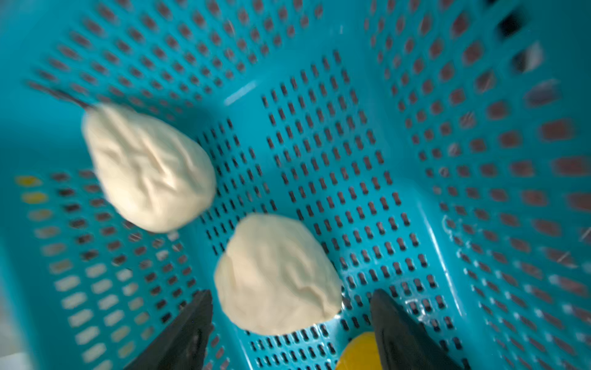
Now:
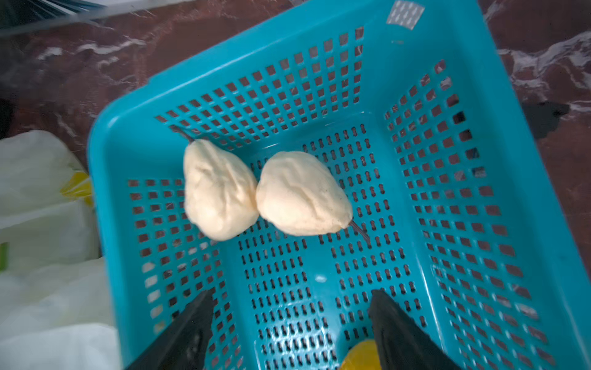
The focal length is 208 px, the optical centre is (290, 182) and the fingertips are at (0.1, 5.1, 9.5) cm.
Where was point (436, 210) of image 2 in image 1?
[448, 152]
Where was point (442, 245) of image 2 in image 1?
[461, 203]
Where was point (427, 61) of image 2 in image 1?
out of view
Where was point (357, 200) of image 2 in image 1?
[340, 158]
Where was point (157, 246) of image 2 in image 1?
[80, 256]
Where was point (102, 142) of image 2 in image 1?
out of view
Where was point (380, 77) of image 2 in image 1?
out of view
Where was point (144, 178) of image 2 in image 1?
[47, 172]
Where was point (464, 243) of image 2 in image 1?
[495, 196]
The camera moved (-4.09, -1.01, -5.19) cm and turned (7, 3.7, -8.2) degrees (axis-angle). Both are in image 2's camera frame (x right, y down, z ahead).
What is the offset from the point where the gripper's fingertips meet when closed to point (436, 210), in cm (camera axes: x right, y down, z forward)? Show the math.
In image 1: (448, 152)
Lens distortion: small, but non-square pixels can throw off triangulation
Depth ≈ 16.9 cm
Right of the camera ≈ 11.9 cm
Down from the camera ≈ 2.1 cm
Offset = (right, down, depth) - fingertips = (11.9, 2.1, 16.9) - (0.1, 5.1, 9.5) = (11.8, -3.0, 7.4) cm
Between the fingers? no
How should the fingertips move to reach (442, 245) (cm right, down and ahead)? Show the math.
In image 1: (461, 203)
Lens distortion: small
With the camera's turn undone = (461, 203) rotated by (-7, -3.7, 8.2) degrees = (437, 250)
Disparity in x = 437 - 442 = -5 px, too small to triangulate
Depth ≈ 17.0 cm
Right of the camera ≈ 12.5 cm
Down from the camera ≈ 4.8 cm
Offset = (right, down, depth) - fingertips = (12.5, 4.8, 17.0) - (0.1, 5.1, 9.5) = (12.4, -0.3, 7.5) cm
Between the fingers? no
